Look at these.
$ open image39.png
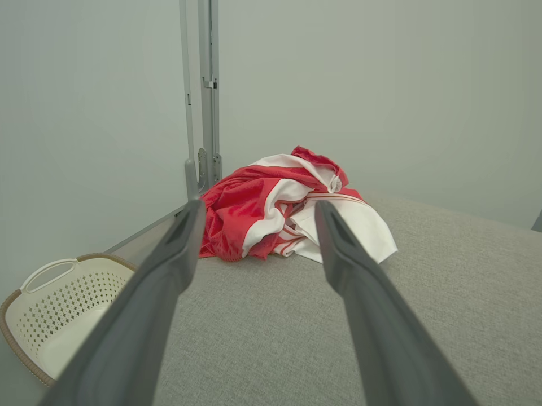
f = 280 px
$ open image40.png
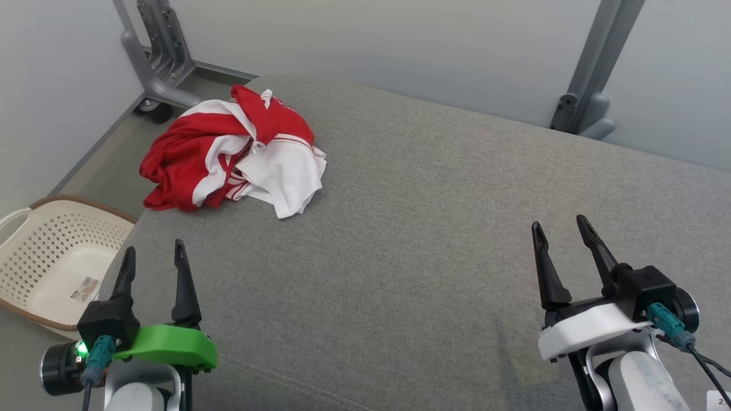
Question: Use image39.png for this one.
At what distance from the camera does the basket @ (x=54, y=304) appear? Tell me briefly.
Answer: Approximately 58.5 cm.

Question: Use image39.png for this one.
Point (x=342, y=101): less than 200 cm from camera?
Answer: yes

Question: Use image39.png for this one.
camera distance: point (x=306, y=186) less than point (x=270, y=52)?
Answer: yes

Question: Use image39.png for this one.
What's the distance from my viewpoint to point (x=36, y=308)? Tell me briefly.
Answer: Its depth is about 55.4 cm.

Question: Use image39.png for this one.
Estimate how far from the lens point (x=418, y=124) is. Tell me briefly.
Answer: Close to 71.8 cm.

